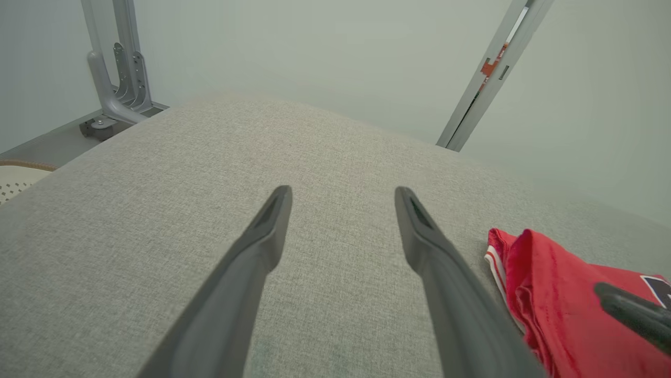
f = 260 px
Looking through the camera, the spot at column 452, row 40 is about 0.606 m away.
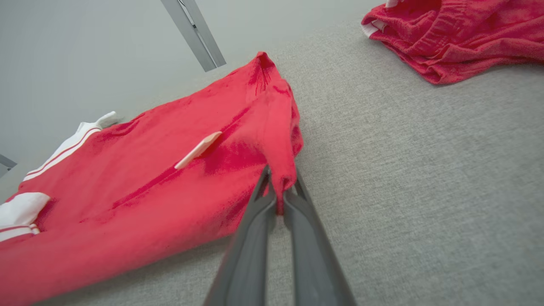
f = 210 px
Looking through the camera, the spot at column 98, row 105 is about 0.708 m away.
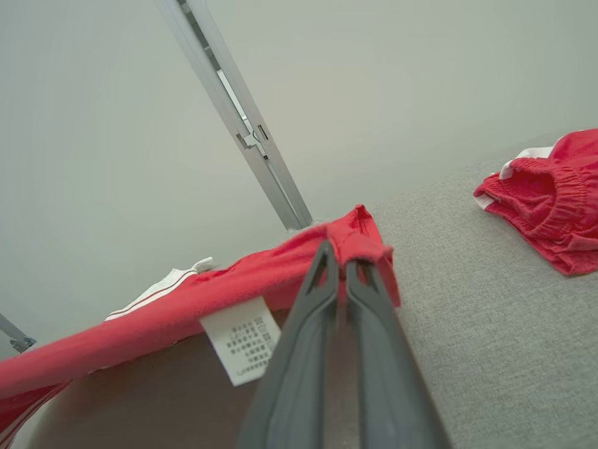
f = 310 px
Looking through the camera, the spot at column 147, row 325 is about 0.120 m away.
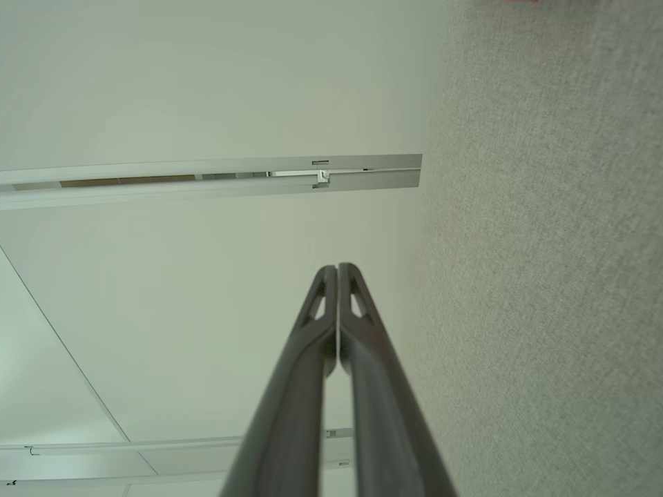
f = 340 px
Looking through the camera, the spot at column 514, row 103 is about 0.208 m away.
